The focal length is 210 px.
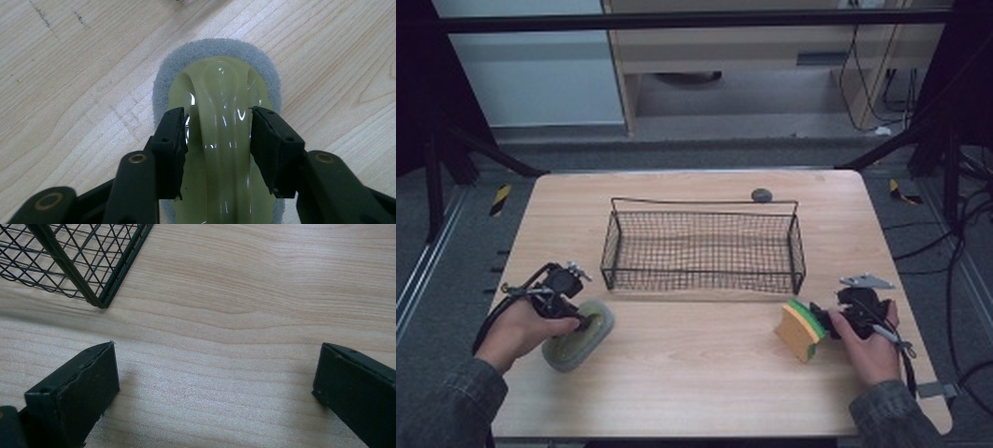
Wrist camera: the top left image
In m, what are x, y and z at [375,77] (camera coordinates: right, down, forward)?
(0.125, -0.024, 0.145)

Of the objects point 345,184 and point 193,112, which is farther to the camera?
point 193,112

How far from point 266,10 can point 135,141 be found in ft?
0.432

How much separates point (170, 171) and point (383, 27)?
0.176 metres

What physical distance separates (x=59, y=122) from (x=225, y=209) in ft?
0.434

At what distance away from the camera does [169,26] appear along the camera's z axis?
0.146 meters

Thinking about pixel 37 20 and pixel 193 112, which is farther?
pixel 37 20

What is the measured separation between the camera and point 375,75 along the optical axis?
0.145m

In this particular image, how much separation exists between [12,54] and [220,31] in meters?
0.150

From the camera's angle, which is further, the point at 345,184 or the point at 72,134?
the point at 72,134

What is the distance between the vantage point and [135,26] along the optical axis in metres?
0.146

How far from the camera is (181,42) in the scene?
14.6 cm

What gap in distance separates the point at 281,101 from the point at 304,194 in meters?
0.089

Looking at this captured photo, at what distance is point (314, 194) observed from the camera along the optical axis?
0.202 ft

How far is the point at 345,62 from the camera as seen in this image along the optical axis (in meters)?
0.145

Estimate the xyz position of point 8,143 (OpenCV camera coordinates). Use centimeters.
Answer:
(-13.9, 2.3, 15.1)

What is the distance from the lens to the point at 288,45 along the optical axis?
145 millimetres

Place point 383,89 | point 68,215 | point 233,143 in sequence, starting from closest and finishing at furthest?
point 68,215, point 233,143, point 383,89

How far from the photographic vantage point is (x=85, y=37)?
0.147 meters

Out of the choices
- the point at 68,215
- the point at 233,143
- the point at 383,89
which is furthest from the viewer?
the point at 383,89

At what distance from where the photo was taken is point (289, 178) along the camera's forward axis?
76 mm

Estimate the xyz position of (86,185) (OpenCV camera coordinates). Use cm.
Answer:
(-8.2, 5.4, 15.1)
